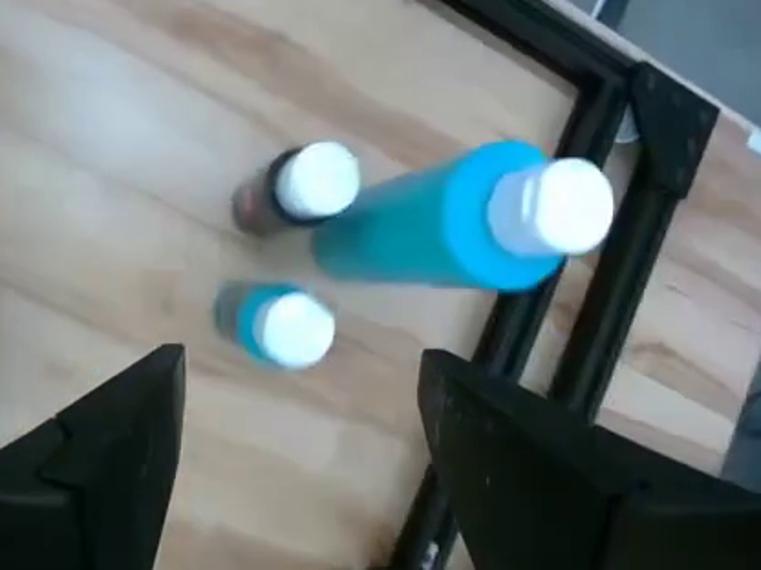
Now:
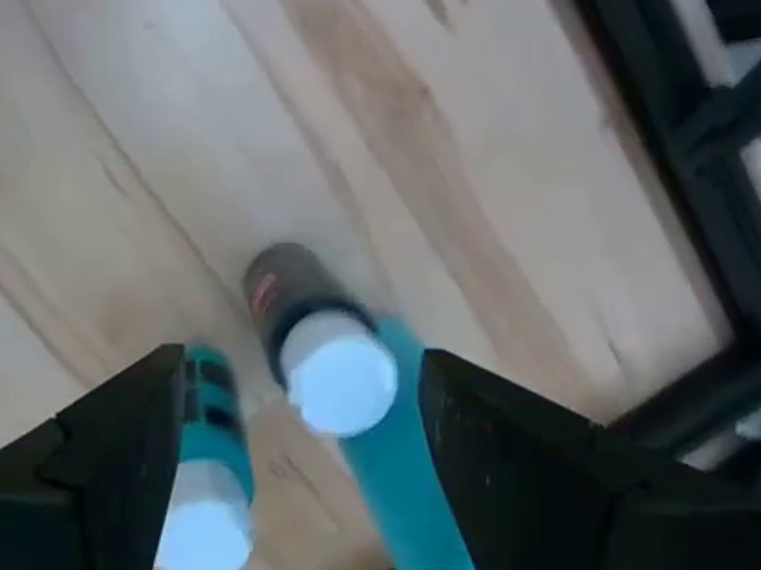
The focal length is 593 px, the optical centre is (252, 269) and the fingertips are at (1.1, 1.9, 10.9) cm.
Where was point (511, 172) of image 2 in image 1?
[367, 59]
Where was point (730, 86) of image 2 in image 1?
out of view
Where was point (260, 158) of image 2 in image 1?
[198, 132]
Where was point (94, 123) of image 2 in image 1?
[75, 163]
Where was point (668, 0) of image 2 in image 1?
out of view
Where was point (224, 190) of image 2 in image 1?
[186, 165]
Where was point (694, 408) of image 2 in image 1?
[581, 143]
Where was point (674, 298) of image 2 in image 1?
[521, 83]
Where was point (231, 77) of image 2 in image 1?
[147, 87]
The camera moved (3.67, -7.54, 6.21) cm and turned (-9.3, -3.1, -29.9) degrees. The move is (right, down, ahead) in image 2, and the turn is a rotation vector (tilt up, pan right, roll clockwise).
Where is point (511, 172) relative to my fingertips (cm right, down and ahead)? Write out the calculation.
In image 1: (367, 59)
Lens distortion: small
Without the rotation = (367, 59) rotated by (9.3, 3.1, 29.9) degrees = (531, 47)
Parallax in y = 47 - 172 = -125 px
Pixels from centre = 47 - 269 = -222 px
Depth = (focal length * move down - pixels from centre * move ahead) / parallax = (593 * (-7.54) - (-222) * 6.21) / (-125) = (-4471.22 - (-1378.62)) / (-125) = -3092.6 / (-125) = 24.7 cm
Right of the camera = (x - centre x) * depth / focal length = (511 - 252) * 24.7 / 593 = 10.8 cm
Down from the camera = (y - centre y) * depth / focal length = (172 - 269) * 24.7 / 593 = -4.0 cm
Offset = (right, down, depth) - fingertips = (10.8, -4.0, 24.7) - (1.1, 1.9, 10.9) = (9.7, -5.9, 13.8) cm
If I closed now, would that point be between the fingertips? no
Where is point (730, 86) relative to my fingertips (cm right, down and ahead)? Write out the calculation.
In image 1: out of view, so can't triangulate
Depth ≈ 21.5 cm
Right of the camera ≈ 17.6 cm
Down from the camera ≈ -6.7 cm
Offset = (right, down, depth) - fingertips = (17.6, -6.7, 21.5) - (1.1, 1.9, 10.9) = (16.5, -8.6, 10.6) cm
If I closed now, would that point be between the fingertips? no
